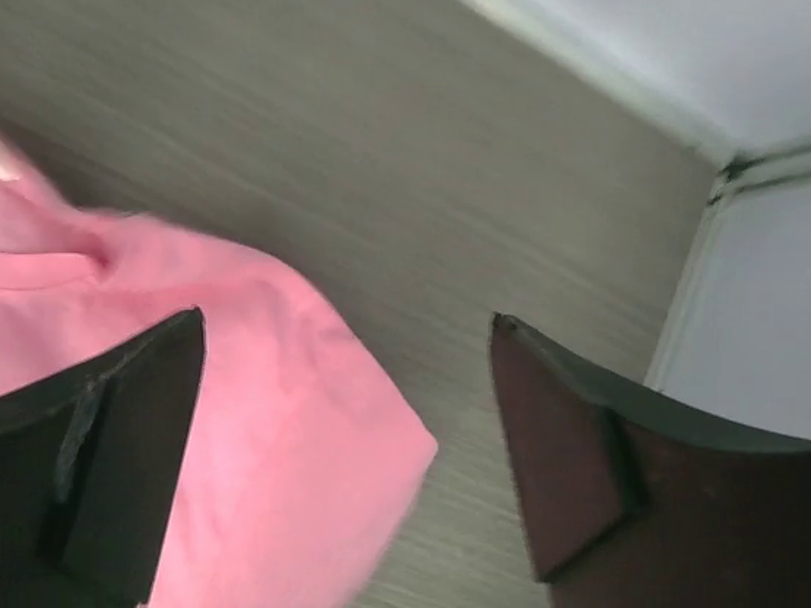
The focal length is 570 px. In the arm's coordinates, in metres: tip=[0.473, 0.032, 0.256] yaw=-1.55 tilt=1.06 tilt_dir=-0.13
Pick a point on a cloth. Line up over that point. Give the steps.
Cloth: at (12, 285)
Going straight down, the gripper lands at: (257, 340)
Error right in the image: about -0.133 m
Error up in the image: about 0.027 m
Image right, in the arm's axes = (cos(yaw), sin(yaw)) = (cos(-1.55), sin(-1.55)) = (0.021, -1.000)
Image up, in the arm's axes = (-sin(yaw), cos(yaw)) = (1.000, 0.021)
Move = error right * image right + error up * image up = -0.133 * (0.021, -1.000) + 0.027 * (1.000, 0.021) = (0.024, 0.134) m
Target = tip + move = (0.473, 0.032) + (0.024, 0.134) = (0.497, 0.166) m
Distance to move = sqrt(0.024^2 + 0.134^2) = 0.136 m
Lined up before the move (within 0.02 m)? 0.136 >= 0.02, so no
